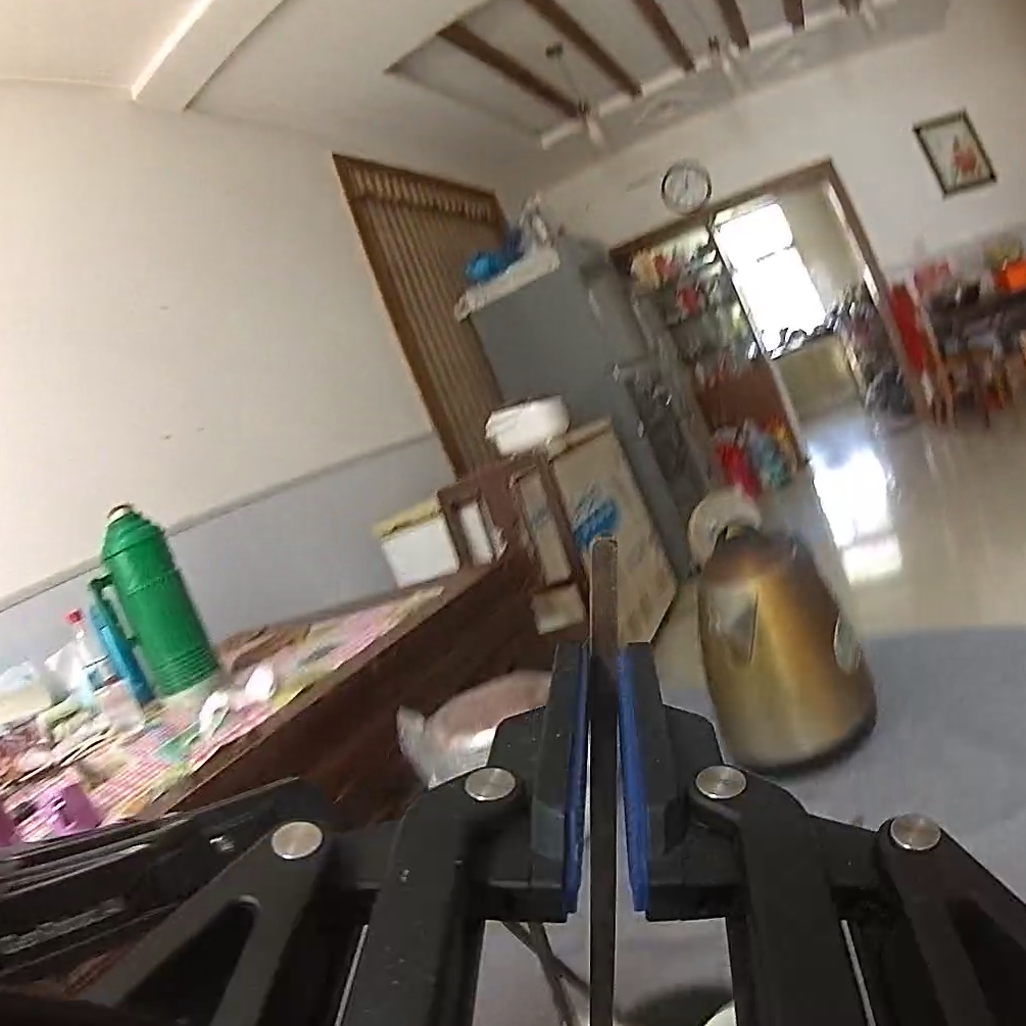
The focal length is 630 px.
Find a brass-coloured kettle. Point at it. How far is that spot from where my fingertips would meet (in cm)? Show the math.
Where the fingertips would meet: at (600, 668), depth: about 12.9 cm
Brass-coloured kettle: at (791, 689), depth: about 50.0 cm
Forward = object depth - fingertip depth = 50.0 - 12.9 = 37.1 cm
Right of the fingertips: about 16.6 cm
Down from the fingertips: about 12.9 cm
Straight-line distance = sqrt(forward^2 + right^2 + down^2) = sqrt(37.1^2 + 16.6^2 + 12.9^2) = 42.6 cm
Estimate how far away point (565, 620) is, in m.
1.729
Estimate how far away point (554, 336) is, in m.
2.939
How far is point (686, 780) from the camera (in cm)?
8.0
